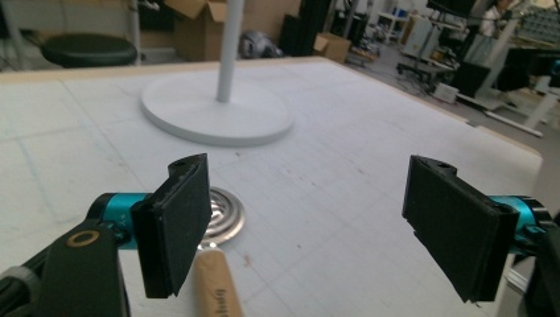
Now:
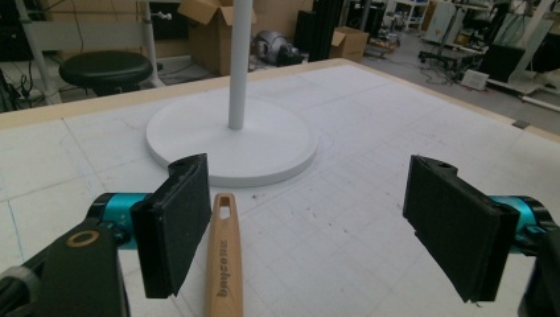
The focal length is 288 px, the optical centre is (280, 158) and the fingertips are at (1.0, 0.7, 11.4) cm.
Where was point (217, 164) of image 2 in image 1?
[206, 126]
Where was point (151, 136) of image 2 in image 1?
[146, 101]
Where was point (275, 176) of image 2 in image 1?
[255, 139]
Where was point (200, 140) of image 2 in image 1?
[190, 108]
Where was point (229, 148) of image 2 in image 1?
[216, 116]
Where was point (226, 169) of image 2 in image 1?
[213, 130]
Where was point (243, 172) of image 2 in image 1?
[229, 134]
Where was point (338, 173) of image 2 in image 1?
[311, 143]
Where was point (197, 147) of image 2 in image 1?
[188, 113]
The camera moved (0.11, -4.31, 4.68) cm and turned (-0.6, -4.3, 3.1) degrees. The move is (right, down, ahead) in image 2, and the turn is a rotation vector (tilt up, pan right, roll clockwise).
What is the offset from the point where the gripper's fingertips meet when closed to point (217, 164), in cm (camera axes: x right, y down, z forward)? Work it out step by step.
In image 1: (206, 126)
Lens distortion: small
Without the rotation = (206, 126) rotated by (0.6, 4.3, -3.1) degrees = (227, 127)
Parallax in y = 127 − 164 = -37 px
Pixels from centre = 127 − 158 = -31 px
Depth = (focal length × move down − pixels from centre × move ahead) / parallax = (288 × (-4.31) − (-31) × 4.68) / (-37) = (-1241.28 − (-145.08)) / (-37) = -1096.2 / (-37) = 29.6 cm
Right of the camera = (x − centre x) × depth / focal length = (217 − 280) × 29.6 / 288 = -6.5 cm
Down from the camera = (y − centre y) × depth / focal length = (164 − 158) × 29.6 / 288 = 0.6 cm
From the fingertips = (right, down, depth) − fingertips = (-6.5, 0.6, 29.6) − (1.0, 0.7, 11.4) = (-7.5, -0.1, 18.2) cm
Between the fingers? no
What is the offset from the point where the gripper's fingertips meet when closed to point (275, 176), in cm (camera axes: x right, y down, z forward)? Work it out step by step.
In image 1: (255, 139)
Lens distortion: small
Without the rotation = (255, 139) rotated by (0.6, 4.3, -3.1) degrees = (276, 137)
Parallax in y = 137 − 176 = -39 px
Pixels from centre = 137 − 158 = -21 px
Depth = (focal length × move down − pixels from centre × move ahead) / parallax = (288 × (-4.31) − (-21) × 4.68) / (-39) = (-1241.28 − (-98.28)) / (-39) = -1143 / (-39) = 29.3 cm
Right of the camera = (x − centre x) × depth / focal length = (275 − 280) × 29.3 / 288 = -0.5 cm
Down from the camera = (y − centre y) × depth / focal length = (176 − 158) × 29.3 / 288 = 1.8 cm
From the fingertips = (right, down, depth) − fingertips = (-0.5, 1.8, 29.3) − (1.0, 0.7, 11.4) = (-1.5, 1.1, 17.9) cm
Between the fingers? no
